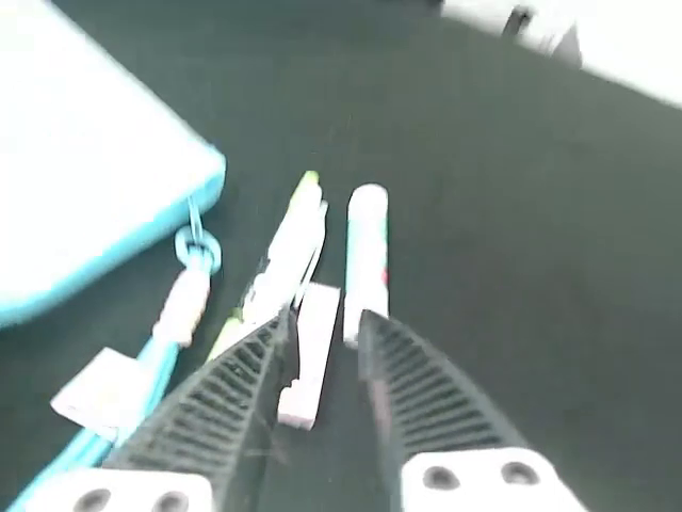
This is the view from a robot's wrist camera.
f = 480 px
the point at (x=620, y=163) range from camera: 14 inches
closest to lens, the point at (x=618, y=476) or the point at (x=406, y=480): The point at (x=406, y=480)
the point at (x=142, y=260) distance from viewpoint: 9 inches
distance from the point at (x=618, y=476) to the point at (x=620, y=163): 9 inches
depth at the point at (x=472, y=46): 16 inches
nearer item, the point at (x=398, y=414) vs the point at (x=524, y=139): The point at (x=398, y=414)
